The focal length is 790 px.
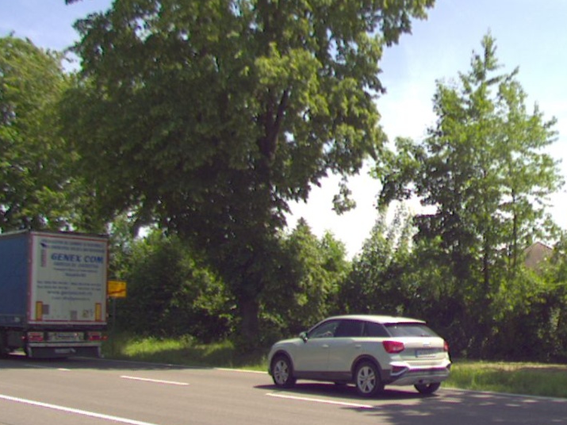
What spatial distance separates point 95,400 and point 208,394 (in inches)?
83.9

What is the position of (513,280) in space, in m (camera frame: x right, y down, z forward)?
(7.15, 2.01, 23.93)

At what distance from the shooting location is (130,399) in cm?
1450

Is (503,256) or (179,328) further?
(179,328)

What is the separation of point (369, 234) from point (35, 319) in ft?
38.9

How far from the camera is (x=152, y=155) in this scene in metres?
25.6

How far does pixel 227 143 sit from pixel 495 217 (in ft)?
29.1

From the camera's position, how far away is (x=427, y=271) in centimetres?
2440

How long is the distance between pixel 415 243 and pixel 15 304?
1364 cm

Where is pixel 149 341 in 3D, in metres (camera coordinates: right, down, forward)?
(-5.81, 5.59, 36.17)

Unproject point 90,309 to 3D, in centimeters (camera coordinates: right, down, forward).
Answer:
(-593, 302, 2621)

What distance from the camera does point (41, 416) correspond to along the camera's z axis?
1201 cm

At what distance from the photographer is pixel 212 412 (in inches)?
472

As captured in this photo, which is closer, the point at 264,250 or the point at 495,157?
the point at 495,157

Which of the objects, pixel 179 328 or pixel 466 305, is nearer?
pixel 466 305

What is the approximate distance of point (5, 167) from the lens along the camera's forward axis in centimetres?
4985

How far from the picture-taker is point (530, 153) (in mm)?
23843

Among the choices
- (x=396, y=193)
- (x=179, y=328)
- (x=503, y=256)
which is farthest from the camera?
(x=179, y=328)

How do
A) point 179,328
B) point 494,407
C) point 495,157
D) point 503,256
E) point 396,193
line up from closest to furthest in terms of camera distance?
1. point 494,407
2. point 503,256
3. point 495,157
4. point 396,193
5. point 179,328

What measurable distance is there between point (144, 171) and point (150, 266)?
462 inches

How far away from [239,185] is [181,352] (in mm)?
7920

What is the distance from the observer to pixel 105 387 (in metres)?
17.2

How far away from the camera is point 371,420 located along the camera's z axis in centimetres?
1098
